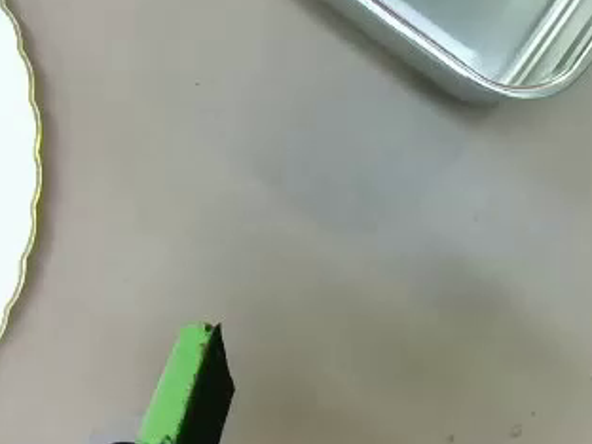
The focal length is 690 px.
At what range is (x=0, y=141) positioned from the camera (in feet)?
0.784

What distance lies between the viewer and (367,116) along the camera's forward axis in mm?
253

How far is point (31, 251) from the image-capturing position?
0.822 ft

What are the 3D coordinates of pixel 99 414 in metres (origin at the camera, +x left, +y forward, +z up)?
(0.076, 0.250, -0.074)

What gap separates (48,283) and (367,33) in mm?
155

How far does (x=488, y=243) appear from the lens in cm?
25.3

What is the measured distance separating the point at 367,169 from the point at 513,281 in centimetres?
7.1

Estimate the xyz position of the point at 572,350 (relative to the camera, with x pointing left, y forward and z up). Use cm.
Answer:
(-10.7, 25.3, -5.3)

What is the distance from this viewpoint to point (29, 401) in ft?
0.821

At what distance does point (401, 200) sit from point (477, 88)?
2.15 inches

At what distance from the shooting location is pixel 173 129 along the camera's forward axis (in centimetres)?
25.2

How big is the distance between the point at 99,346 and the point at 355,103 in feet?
0.437

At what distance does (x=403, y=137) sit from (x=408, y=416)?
0.347ft

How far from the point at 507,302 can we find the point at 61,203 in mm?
173

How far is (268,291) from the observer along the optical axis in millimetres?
252

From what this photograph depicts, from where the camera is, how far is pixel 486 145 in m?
0.253

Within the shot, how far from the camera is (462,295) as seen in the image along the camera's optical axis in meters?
0.252

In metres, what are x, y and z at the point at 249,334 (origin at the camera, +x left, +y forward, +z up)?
(0.018, 0.252, -0.042)
